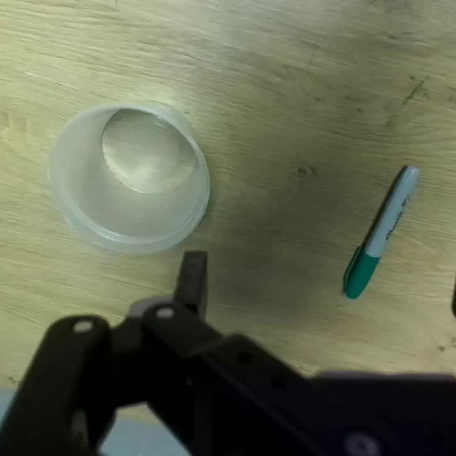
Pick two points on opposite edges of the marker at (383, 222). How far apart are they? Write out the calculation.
True size ~ 13.6 cm
Endpoints: (347, 296), (411, 167)
Apparent size = sqrt((411 - 347)**2 + (296 - 167)**2) = 144 px
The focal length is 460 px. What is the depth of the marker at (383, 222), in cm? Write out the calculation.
Distance from the camera = focal length * true size / apparent size = 460 * 13.6 / 144 = 43.4 cm
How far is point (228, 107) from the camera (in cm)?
38.8
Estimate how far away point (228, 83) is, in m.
0.379
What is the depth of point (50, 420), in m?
0.084
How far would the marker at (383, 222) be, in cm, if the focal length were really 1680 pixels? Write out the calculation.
Distance from the camera = focal length * true size / apparent size = 1680 * 13.6 / 144 = 158.7 cm
